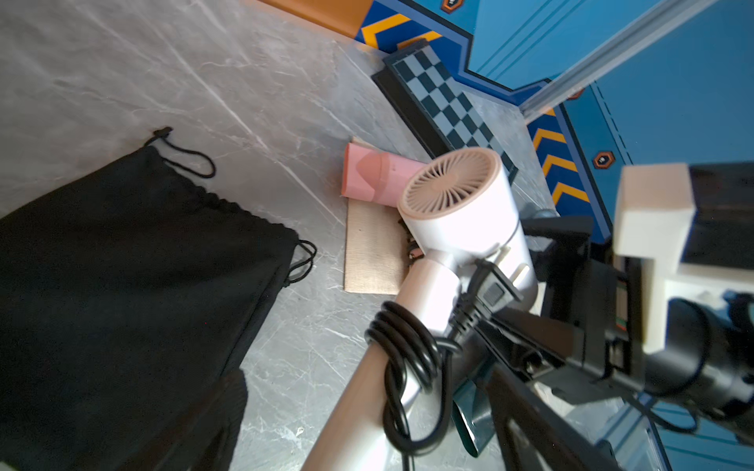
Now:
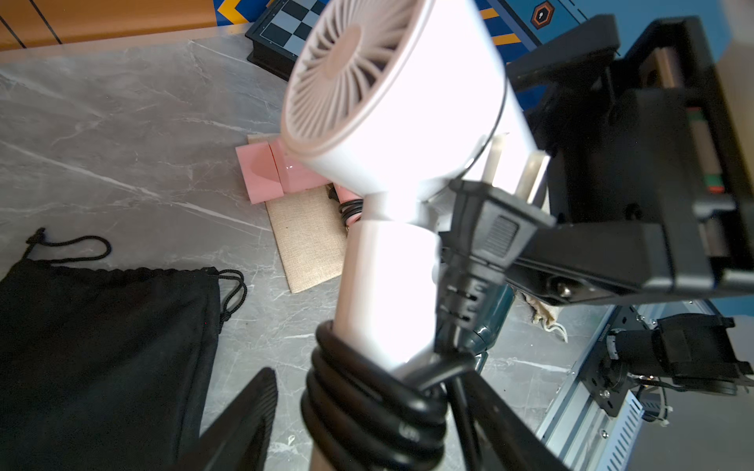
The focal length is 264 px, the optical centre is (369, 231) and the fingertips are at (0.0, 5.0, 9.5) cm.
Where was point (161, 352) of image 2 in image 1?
[227, 288]
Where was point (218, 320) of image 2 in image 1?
[281, 283]
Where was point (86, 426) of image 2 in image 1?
[141, 326]
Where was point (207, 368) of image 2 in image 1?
[259, 323]
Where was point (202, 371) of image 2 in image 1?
[254, 323]
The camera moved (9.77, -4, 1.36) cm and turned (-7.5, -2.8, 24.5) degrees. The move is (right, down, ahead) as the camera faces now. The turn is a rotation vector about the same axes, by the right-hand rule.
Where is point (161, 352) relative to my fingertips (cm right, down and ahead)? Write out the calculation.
Match in image 1: (227, 288)
Lens distortion: small
Without the rotation = (227, 288) rotated by (7.5, 2.8, -24.5) degrees = (274, 301)
Disparity in x = 274 - 161 = 113 px
Pixels from centre = 274 - 369 = -95 px
Depth = (focal length · move right - pixels from centre · move ahead) / disparity = (264 · 9.77 - (-95) · 1.36) / 113 = (2579.28 - (-129.2)) / 113 = 2708.48 / 113 = 24.0 cm
Right of the camera ≈ -18.9 cm
Down from the camera ≈ 10.3 cm
Offset = (right, down, depth) - fingertips = (-18.9, 10.3, 24.0) - (0.0, 5.0, 9.5) = (-18.9, 5.3, 14.5) cm
Would closing now pinch that exact spot? no
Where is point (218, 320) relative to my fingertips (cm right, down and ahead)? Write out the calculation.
Match in image 1: (281, 283)
Lens distortion: small
Without the rotation = (281, 283) rotated by (7.5, 2.8, -24.5) degrees = (318, 276)
Disparity in x = 318 - 218 = 100 px
Pixels from centre = 318 - 369 = -51 px
Depth = (focal length · move right - pixels from centre · move ahead) / disparity = (264 · 9.77 - (-51) · 1.36) / 100 = (2579.28 - (-69.36)) / 100 = 2648.64 / 100 = 26.5 cm
Right of the camera ≈ -15.1 cm
Down from the camera ≈ 8.3 cm
Offset = (right, down, depth) - fingertips = (-15.1, 8.3, 26.5) - (0.0, 5.0, 9.5) = (-15.1, 3.3, 17.0) cm
Would closing now pinch that exact spot? no
